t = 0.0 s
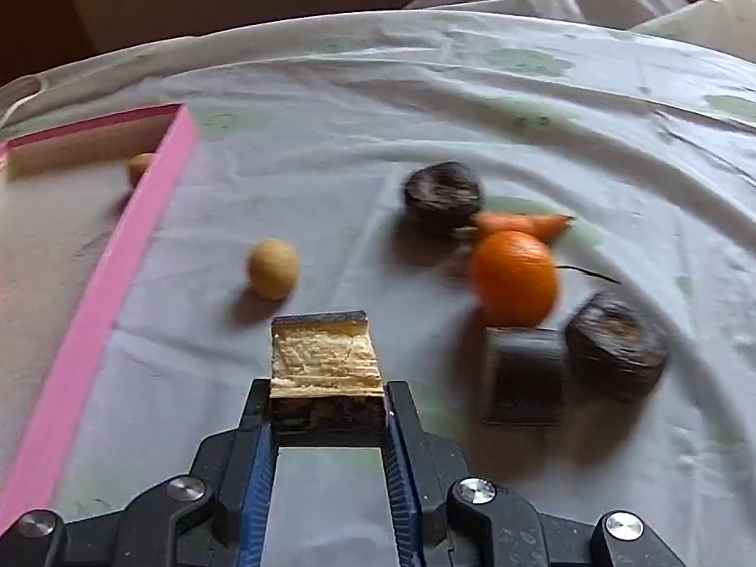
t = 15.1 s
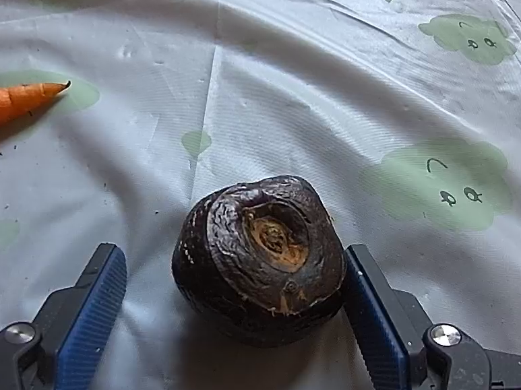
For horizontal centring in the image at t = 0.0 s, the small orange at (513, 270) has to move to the left.
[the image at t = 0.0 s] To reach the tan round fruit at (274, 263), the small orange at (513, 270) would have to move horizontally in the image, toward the left.
